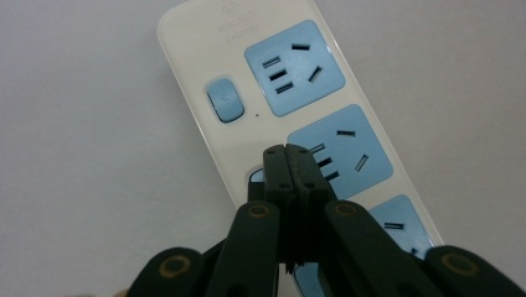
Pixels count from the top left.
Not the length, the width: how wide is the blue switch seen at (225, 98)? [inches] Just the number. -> 0.5
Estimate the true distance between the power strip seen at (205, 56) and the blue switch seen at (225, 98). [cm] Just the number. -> 2.2
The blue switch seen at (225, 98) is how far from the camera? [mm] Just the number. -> 114
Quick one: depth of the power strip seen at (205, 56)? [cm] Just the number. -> 11.8
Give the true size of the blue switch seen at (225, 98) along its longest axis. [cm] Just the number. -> 1.8
